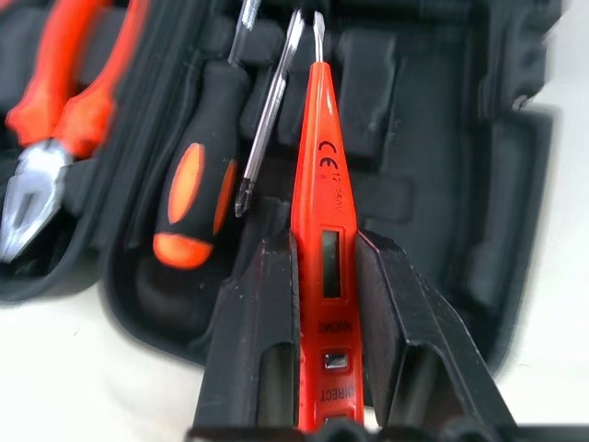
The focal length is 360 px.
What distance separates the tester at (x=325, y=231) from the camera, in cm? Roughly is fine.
9
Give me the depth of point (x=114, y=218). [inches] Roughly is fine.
5
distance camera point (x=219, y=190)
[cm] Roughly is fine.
14
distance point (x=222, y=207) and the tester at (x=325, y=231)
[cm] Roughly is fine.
6
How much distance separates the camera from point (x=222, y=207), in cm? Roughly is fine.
14
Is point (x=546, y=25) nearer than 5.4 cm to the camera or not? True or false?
false
